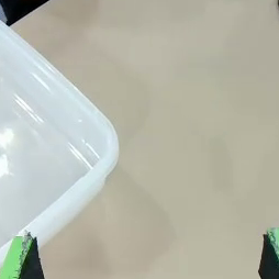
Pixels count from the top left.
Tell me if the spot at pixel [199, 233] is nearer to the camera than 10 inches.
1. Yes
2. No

2

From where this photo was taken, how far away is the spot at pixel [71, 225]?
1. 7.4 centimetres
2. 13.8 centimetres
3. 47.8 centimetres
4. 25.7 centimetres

3

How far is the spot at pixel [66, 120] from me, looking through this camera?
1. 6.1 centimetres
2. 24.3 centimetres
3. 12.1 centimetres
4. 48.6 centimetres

4

